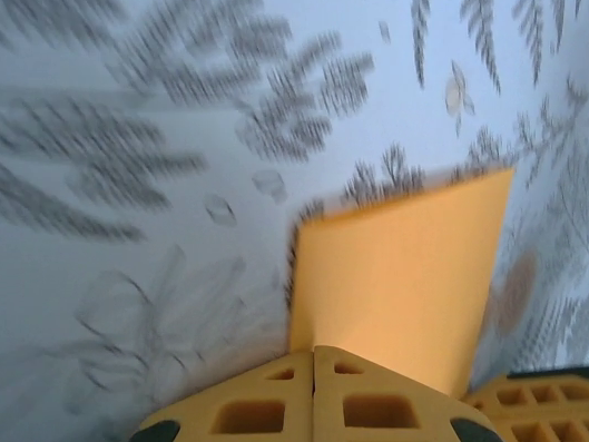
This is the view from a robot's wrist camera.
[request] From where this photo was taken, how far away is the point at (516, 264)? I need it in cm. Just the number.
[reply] 17.9
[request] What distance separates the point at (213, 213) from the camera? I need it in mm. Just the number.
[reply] 69
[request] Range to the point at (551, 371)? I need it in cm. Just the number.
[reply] 17.8
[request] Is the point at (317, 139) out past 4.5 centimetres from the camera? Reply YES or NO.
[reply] YES
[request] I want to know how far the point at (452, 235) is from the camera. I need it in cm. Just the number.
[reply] 12.7
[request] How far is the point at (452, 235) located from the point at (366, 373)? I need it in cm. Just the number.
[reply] 6.3
